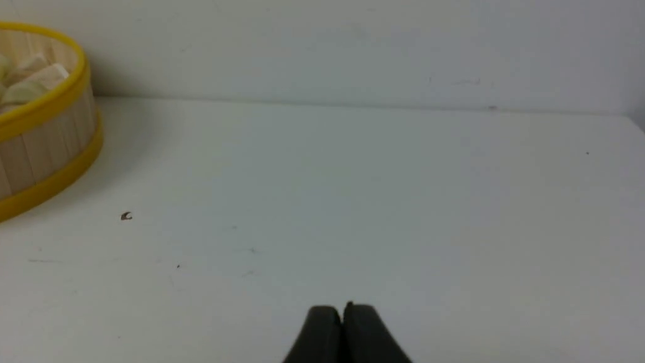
- Which of the surface at (225, 229) and the surface at (370, 156) is at the front, depth-wise?
- the surface at (225, 229)
- What's the distance from my viewpoint to the surface at (119, 107) (cm)?
- ~56.4 cm
- Report the depth value at the surface at (183, 121). (in cm)
- ~54.0 cm
- From the camera's point of view, is the surface at (380, 159) more than 20 cm away?
- yep
